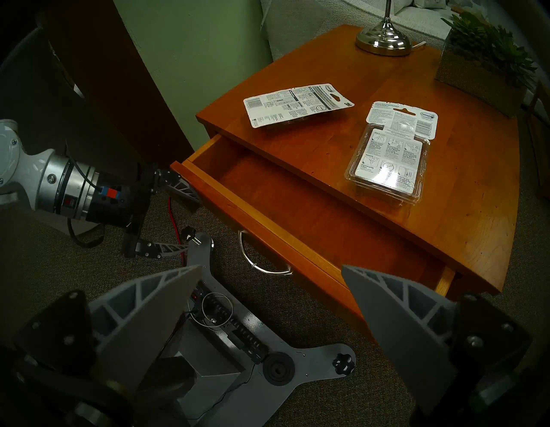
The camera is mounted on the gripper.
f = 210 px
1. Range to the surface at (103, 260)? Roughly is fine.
98 cm.
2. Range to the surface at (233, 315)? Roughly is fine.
69 cm.
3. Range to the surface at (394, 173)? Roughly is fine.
24 cm.
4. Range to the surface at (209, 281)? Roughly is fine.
76 cm.
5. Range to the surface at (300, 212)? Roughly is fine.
38 cm.
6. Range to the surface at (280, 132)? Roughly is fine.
34 cm.
